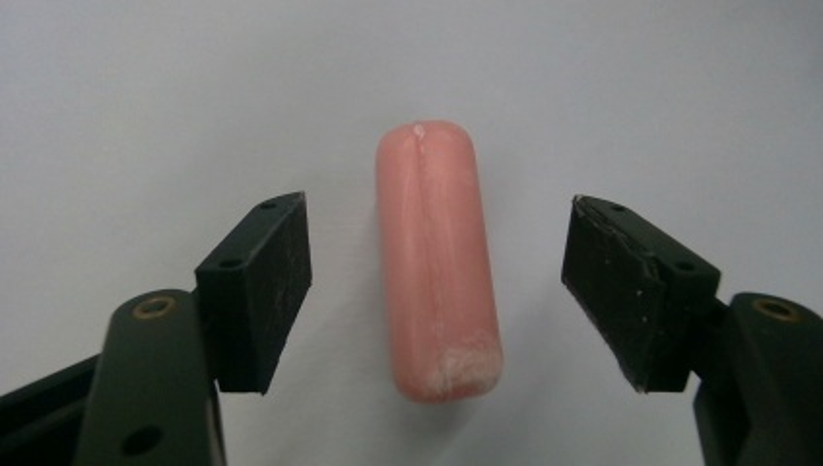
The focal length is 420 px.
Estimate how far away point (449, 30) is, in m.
0.188
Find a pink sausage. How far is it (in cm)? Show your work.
Location: (437, 263)
Opposite edges: (425, 120), (450, 401)
Size in pixels = √((450 - 425)² + (401 - 120)²) = 282 px
True size ≈ 7.6 cm
Depth = focal length · true size / size in pixels = 420 · 7.6 / 282 = 11.3 cm
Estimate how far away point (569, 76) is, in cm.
18.6
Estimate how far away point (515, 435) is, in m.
0.150
